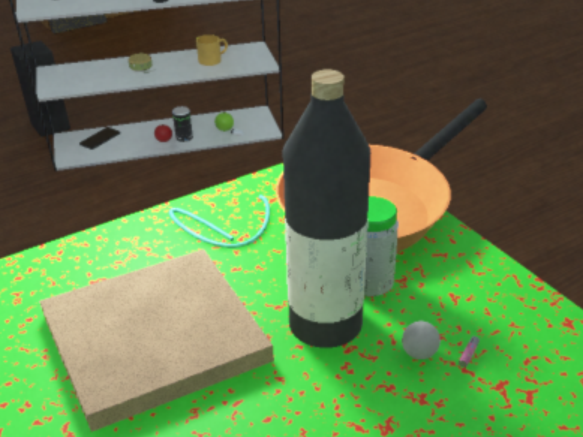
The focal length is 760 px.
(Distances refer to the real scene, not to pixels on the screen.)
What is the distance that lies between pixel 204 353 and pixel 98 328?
0.131 meters

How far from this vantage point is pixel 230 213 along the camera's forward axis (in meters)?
1.082

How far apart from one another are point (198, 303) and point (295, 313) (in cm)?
12.1

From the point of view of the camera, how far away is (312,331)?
84.6 centimetres

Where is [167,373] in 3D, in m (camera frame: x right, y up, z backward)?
(-0.132, -0.165, -0.796)

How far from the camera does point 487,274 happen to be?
958mm

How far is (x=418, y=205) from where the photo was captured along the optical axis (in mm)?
1081

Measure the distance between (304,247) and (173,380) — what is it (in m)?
0.197

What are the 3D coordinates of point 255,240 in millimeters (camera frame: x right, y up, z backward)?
(-48, -30, -1024)

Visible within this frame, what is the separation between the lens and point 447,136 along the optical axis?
114.2 centimetres

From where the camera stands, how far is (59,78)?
2.819 metres

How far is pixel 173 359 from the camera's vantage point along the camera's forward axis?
0.812 meters

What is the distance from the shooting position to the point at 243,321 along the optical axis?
86.0 cm

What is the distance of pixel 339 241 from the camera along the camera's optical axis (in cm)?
77.1

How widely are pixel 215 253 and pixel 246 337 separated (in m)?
0.196

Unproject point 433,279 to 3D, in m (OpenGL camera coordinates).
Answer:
(0.182, -0.077, -0.953)

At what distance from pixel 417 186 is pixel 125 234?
42.1 centimetres
